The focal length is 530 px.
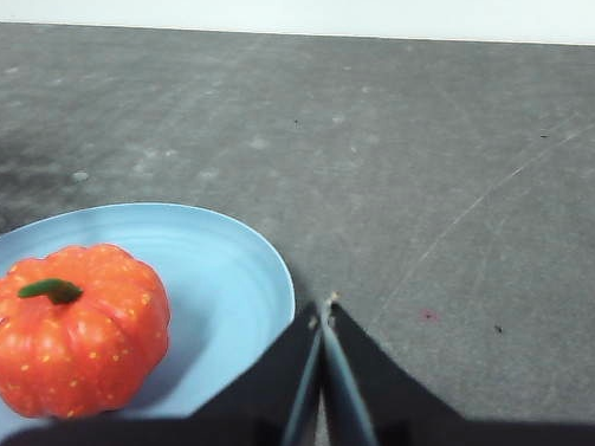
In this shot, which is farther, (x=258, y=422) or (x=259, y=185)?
(x=259, y=185)

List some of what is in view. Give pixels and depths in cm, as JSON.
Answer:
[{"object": "blue plate", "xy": [232, 273], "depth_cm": 32.0}]

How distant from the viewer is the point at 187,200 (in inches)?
15.79

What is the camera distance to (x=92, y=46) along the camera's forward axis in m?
0.724

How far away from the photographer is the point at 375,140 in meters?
0.471

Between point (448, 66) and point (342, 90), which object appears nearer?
point (342, 90)

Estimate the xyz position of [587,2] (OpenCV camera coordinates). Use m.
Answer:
(0.362, -0.275, 0.648)

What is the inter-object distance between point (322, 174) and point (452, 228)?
0.383 feet

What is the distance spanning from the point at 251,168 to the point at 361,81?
0.224 m

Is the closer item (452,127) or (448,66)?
(452,127)

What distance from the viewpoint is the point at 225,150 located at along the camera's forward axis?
1.522ft

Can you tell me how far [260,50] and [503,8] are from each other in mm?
319

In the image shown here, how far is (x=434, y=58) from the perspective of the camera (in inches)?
25.56

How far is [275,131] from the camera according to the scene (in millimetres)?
492

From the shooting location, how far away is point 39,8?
0.829 meters

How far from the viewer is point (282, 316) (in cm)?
27.6

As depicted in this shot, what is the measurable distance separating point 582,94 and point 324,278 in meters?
0.390

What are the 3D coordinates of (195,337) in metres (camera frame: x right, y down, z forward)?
(-0.054, 0.061, 0.287)
